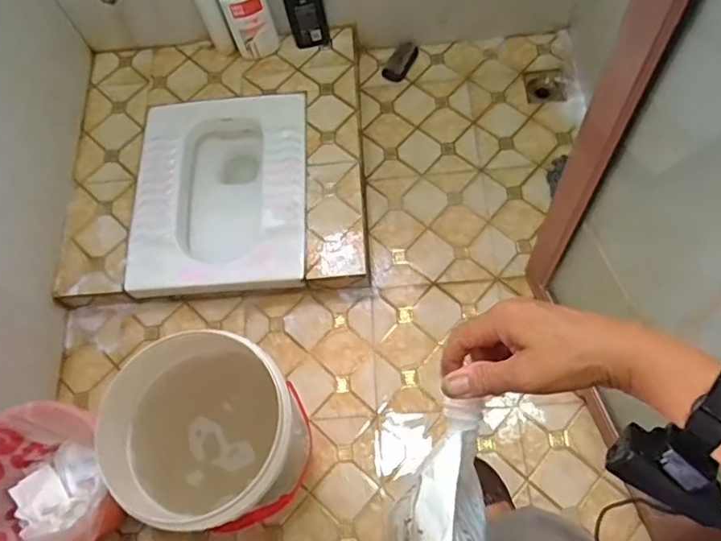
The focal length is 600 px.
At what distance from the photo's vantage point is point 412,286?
139.2 cm

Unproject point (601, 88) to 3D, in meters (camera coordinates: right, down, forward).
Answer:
(0.325, -0.244, 0.794)

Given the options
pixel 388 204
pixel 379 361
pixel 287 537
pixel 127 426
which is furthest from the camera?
pixel 388 204

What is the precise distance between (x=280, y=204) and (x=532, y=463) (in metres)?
0.791

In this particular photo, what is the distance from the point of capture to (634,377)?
1.205ft

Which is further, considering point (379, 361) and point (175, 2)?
point (175, 2)

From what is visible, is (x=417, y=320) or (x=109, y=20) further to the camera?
(x=109, y=20)

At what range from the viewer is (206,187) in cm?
162.5

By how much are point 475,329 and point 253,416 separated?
28.71 inches

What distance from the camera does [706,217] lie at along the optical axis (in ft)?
2.451

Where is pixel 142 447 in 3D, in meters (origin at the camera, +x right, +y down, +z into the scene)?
(-0.377, 0.307, 1.049)

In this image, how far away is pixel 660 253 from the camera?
84.0cm

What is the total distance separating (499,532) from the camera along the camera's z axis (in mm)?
1015

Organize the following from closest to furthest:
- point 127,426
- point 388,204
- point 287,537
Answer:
1. point 127,426
2. point 287,537
3. point 388,204

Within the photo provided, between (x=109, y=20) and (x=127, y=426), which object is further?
(x=109, y=20)

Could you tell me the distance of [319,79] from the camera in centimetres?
153.1

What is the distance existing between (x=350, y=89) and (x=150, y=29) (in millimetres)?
576

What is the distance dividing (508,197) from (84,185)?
3.427 feet

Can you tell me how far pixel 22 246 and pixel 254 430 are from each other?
656 millimetres

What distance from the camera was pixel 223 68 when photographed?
1581mm

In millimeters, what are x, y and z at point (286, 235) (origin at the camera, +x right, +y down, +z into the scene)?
(-170, -81, 1394)

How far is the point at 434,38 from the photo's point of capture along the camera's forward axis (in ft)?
5.953

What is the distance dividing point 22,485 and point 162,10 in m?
1.161
